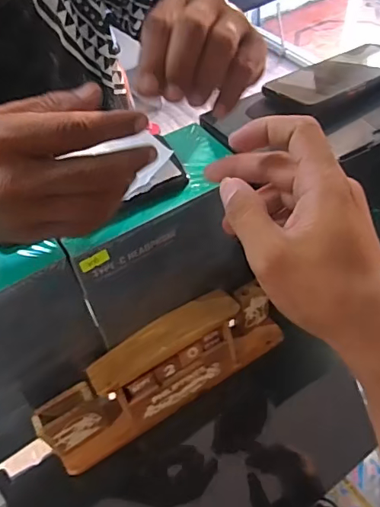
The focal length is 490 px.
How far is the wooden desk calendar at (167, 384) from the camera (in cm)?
45.2
